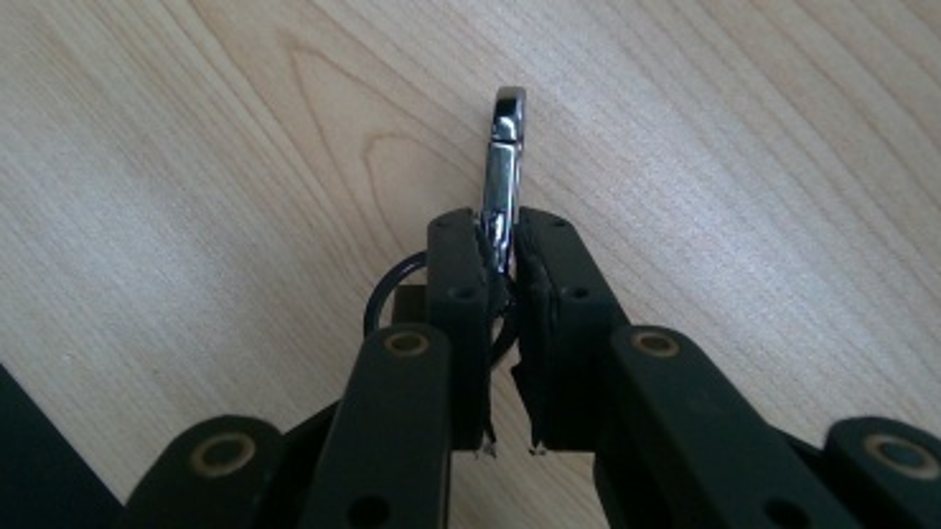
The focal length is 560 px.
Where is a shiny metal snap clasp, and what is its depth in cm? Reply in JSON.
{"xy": [504, 158], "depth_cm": 9.5}
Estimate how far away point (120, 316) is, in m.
0.127
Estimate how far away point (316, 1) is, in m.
0.128
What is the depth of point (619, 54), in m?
0.126
